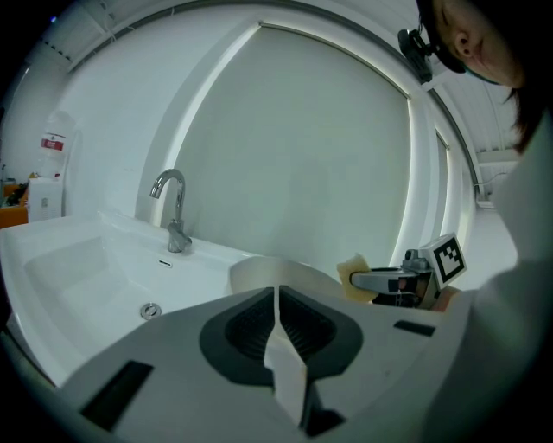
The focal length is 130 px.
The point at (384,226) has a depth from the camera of 73.4 centimetres.
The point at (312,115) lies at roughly 59.3 centimetres from the camera.
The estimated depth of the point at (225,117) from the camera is 53.5 centimetres.
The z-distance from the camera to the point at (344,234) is 68.6 centimetres.
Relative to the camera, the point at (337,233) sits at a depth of 67.9 centimetres.
